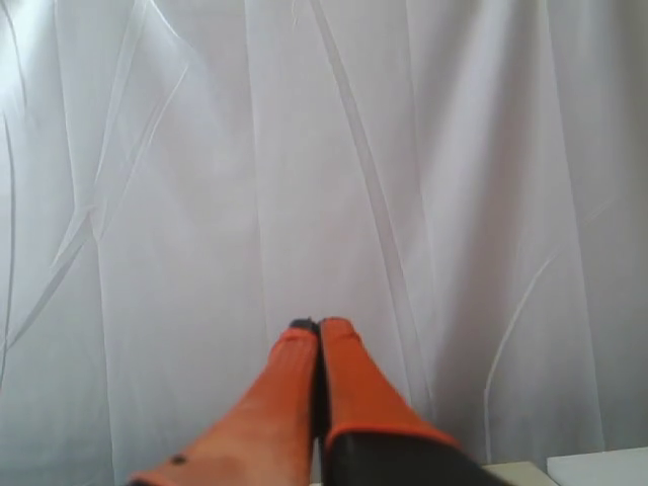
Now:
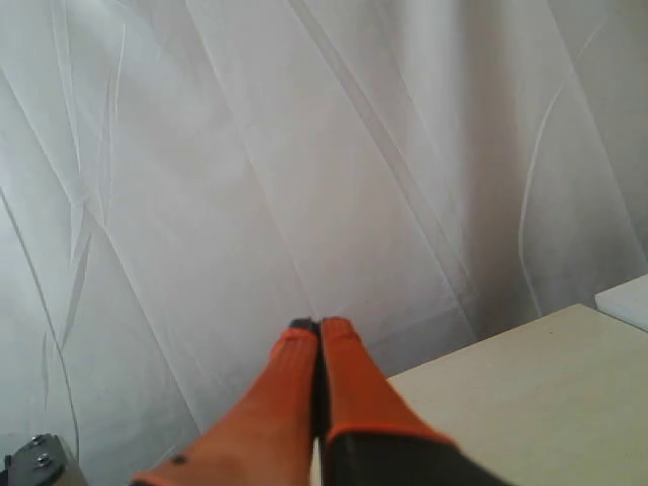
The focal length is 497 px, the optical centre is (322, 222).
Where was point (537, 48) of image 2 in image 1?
[549, 204]
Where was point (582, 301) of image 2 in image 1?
[534, 460]
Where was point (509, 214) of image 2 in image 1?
[486, 349]
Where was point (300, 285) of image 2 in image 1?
[266, 355]
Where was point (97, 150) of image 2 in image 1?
[119, 167]
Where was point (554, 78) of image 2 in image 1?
[557, 236]
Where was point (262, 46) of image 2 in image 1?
[305, 124]
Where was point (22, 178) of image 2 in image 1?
[38, 171]
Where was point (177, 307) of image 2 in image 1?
[139, 341]
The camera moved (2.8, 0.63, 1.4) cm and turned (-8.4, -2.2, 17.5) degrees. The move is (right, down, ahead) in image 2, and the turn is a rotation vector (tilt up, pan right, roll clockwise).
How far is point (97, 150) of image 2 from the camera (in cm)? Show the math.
Same point in image 1: (119, 167)
Lens distortion: small
Without the rotation = (119, 167) rotated by (8.4, 2.2, -17.5) degrees = (119, 156)
Disparity in x = 119 - 97 = 22 px
Pixels from centre = 119 - 322 = -203 px
Depth = (focal length × move right - pixels from centre × move ahead) / disparity = (497 × 2.8 - (-203) × 1.4) / 22 = (1391.6 - (-284.2)) / 22 = 1675.8 / 22 = 76.2 cm
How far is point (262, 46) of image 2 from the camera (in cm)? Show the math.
Same point in image 1: (305, 124)
Lens distortion: small
Without the rotation = (305, 124) rotated by (8.4, 2.2, -17.5) degrees = (282, 54)
Disparity in x = 282 - 262 = 20 px
Pixels from centre = 282 - 322 = -40 px
Depth = (focal length × move right - pixels from centre × move ahead) / disparity = (497 × 2.8 - (-40) × 1.4) / 20 = (1391.6 - (-56)) / 20 = 1447.6 / 20 = 72.4 cm
